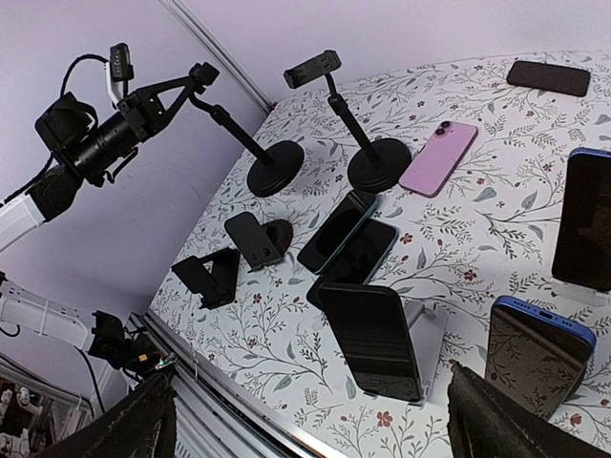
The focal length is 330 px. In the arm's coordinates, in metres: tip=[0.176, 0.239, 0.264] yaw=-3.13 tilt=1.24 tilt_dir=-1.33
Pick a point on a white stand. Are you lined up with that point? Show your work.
White stand: at (427, 345)
Going straight down, the gripper lands at: (457, 425)
Offset right in the picture: about -0.017 m
Offset up in the picture: about 0.093 m
Picture right, in the arm's axes = (cos(yaw), sin(yaw)) = (cos(-3.13), sin(-3.13)) = (-1.000, -0.012)
Picture up, in the arm's axes = (-sin(yaw), cos(yaw)) = (0.012, -1.000)
Move = offset right * picture right + offset up * picture up = -0.017 * (-1.000, -0.012) + 0.093 * (0.012, -1.000) = (0.018, -0.093) m
New position = tip + move = (0.176, 0.239) + (0.018, -0.093) = (0.194, 0.146) m
Length of the move = sqrt(0.018^2 + (-0.093)^2) = 0.095 m
Lined up (within 0.02 m)? 0.095 >= 0.02, so no
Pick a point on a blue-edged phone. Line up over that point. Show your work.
Blue-edged phone: at (539, 358)
Going straight down, the gripper lands at: (457, 425)
Offset right in the picture: about 0.081 m
Offset up in the picture: about 0.018 m
Picture right, in the arm's axes = (cos(yaw), sin(yaw)) = (cos(-3.13), sin(-3.13)) = (-1.000, -0.012)
Picture up, in the arm's axes = (-sin(yaw), cos(yaw)) = (0.012, -1.000)
Move = offset right * picture right + offset up * picture up = 0.081 * (-1.000, -0.012) + 0.018 * (0.012, -1.000) = (-0.081, -0.019) m
New position = tip + move = (0.176, 0.239) + (-0.081, -0.019) = (0.095, 0.220) m
Length of the move = sqrt((-0.081)^2 + (-0.019)^2) = 0.083 m
Lined up to begin with (within 0.02 m)? 0.083 >= 0.02, so no
